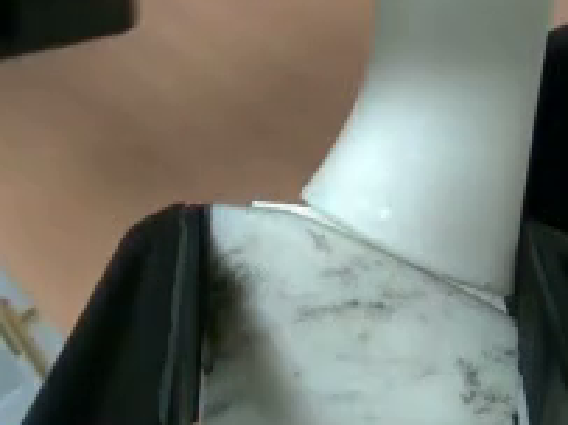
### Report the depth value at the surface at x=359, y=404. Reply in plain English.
I'd estimate 12.1 centimetres.

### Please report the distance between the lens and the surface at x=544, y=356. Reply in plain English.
11.1 centimetres or so.

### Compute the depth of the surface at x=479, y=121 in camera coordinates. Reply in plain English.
It's roughly 11.9 centimetres from the lens.

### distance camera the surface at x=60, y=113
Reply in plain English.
Approximately 63.8 centimetres.

